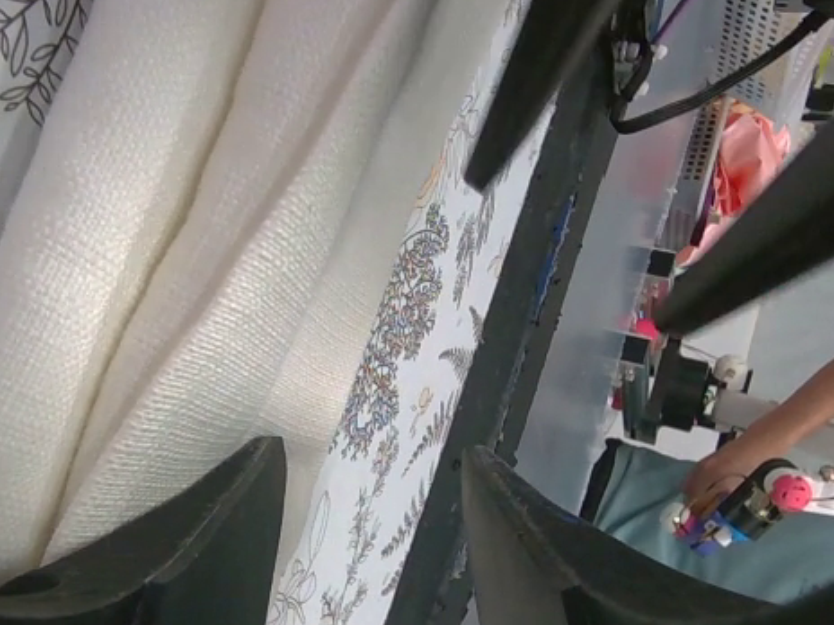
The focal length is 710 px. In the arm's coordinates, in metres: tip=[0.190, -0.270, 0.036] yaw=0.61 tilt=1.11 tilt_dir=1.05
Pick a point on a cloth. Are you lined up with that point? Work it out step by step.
Cloth: at (139, 115)
Where the gripper would land, going straight down: (300, 438)
Offset right in the image ≈ -0.037 m
Offset up in the image ≈ 0.072 m
Image right, in the arm's axes = (cos(yaw), sin(yaw)) = (cos(0.61), sin(0.61)) = (0.820, 0.573)
Image up, in the arm's axes = (-sin(yaw), cos(yaw)) = (-0.573, 0.820)
Move = offset right · image right + offset up · image up = -0.037 · (0.820, 0.573) + 0.072 · (-0.573, 0.820) = (-0.072, 0.038) m
Target = tip + move = (0.190, -0.270) + (-0.072, 0.038) = (0.118, -0.232) m
Distance to move = √((-0.072)² + 0.038²) = 0.081 m
Lined up (within 0.02 m)? 0.081 ≥ 0.02, so no
